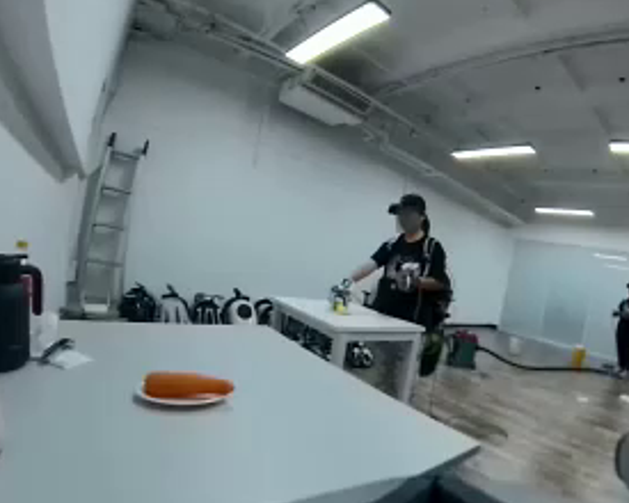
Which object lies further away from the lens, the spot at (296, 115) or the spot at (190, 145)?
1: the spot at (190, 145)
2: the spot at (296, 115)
2: the spot at (296, 115)
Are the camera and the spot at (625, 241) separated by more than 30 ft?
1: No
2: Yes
1: No
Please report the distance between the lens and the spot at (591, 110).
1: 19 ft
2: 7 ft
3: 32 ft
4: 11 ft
4: 11 ft
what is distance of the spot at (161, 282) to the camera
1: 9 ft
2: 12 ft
2: 12 ft
